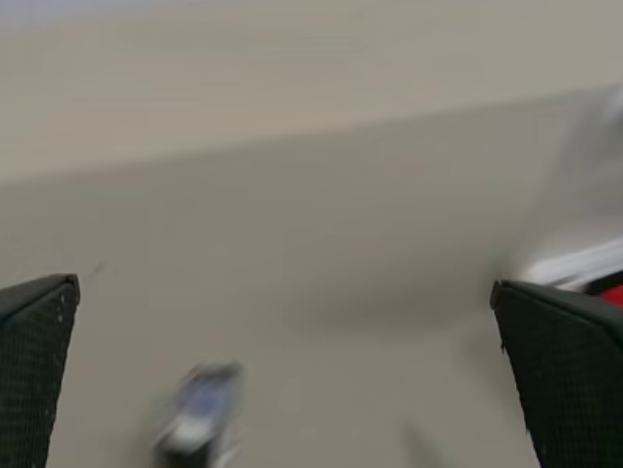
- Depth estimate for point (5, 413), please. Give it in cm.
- 6.8 centimeters
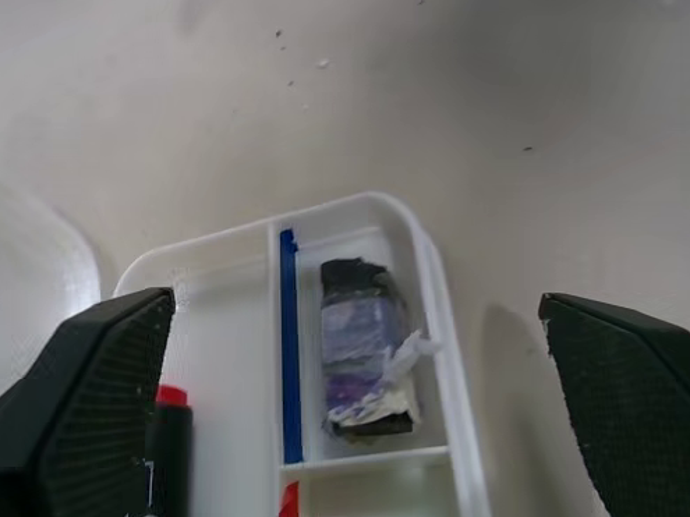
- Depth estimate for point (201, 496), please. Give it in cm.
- 13.9 centimeters
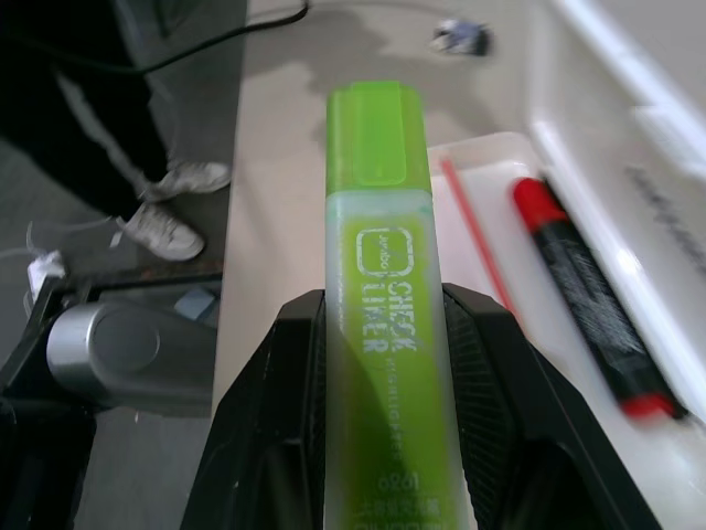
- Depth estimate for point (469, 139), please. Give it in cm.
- 25.5 centimeters
